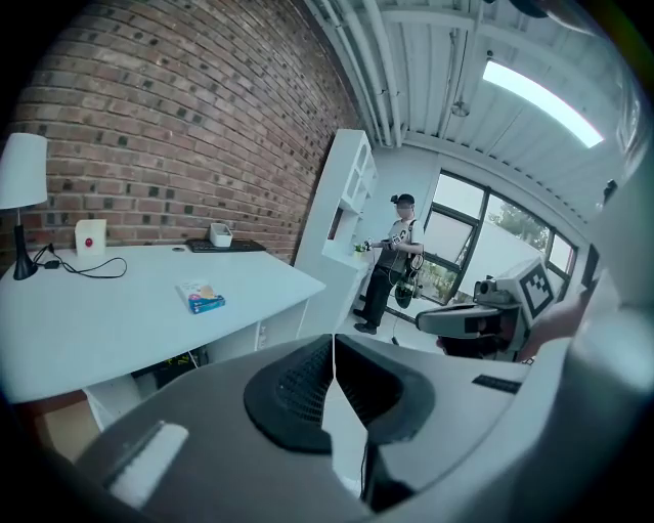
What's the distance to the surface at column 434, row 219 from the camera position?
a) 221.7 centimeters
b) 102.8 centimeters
a)
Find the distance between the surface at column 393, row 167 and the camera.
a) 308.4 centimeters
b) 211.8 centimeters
b)
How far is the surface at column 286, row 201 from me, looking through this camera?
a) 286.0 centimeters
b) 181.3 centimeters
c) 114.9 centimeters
c)
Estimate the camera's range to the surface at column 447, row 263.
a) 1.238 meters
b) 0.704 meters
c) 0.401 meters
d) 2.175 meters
d)
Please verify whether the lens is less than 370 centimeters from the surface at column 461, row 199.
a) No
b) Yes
b)
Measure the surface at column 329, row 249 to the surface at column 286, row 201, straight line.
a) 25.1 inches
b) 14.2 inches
a)
